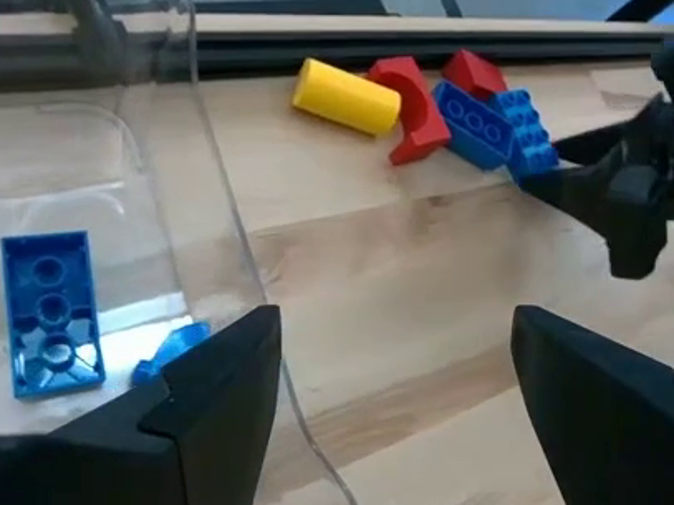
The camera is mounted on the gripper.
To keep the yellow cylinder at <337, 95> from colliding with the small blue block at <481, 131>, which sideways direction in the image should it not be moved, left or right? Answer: Right.
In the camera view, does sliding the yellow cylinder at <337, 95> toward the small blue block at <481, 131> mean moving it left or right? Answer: Right.
